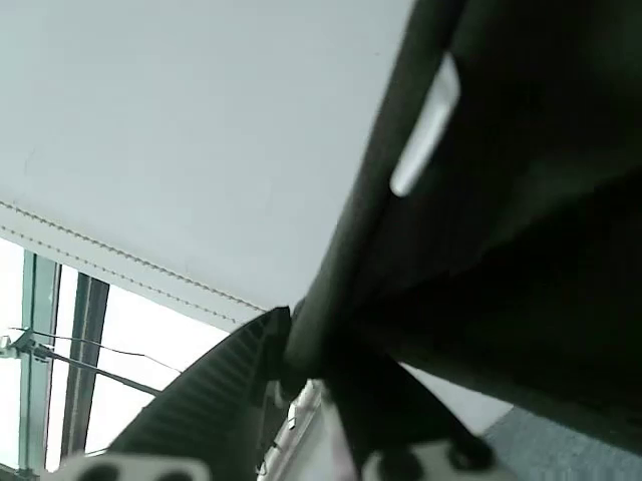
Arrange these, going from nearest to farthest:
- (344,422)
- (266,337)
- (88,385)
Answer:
(344,422) → (266,337) → (88,385)

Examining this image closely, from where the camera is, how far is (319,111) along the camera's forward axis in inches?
19.42

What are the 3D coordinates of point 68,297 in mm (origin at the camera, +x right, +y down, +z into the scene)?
(-1471, 327, 2669)

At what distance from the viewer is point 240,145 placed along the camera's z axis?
0.523 meters

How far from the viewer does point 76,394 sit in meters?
3.030

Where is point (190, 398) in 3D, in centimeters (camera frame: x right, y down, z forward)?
(-2.6, 3.2, 9.3)

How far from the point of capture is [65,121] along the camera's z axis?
540 millimetres

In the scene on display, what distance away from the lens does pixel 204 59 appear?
1.604 feet

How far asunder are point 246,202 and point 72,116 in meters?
0.226

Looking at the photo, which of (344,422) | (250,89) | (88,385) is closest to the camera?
(344,422)

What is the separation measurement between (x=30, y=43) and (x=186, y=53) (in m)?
0.185

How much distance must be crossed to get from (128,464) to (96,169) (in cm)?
56.1

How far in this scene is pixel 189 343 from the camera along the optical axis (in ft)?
8.470

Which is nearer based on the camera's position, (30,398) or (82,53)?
(82,53)

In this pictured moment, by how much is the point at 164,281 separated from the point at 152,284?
14 millimetres

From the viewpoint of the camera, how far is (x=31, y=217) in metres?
0.591

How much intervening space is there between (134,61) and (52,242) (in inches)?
10.28

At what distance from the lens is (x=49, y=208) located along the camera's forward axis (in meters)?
0.594

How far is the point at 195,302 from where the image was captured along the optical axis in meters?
0.593

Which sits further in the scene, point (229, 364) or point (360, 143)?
point (360, 143)

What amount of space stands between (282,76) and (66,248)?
358 millimetres

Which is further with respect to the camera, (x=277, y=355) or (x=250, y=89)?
(x=250, y=89)

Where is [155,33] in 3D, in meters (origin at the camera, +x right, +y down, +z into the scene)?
(-0.173, -0.220, 0.482)
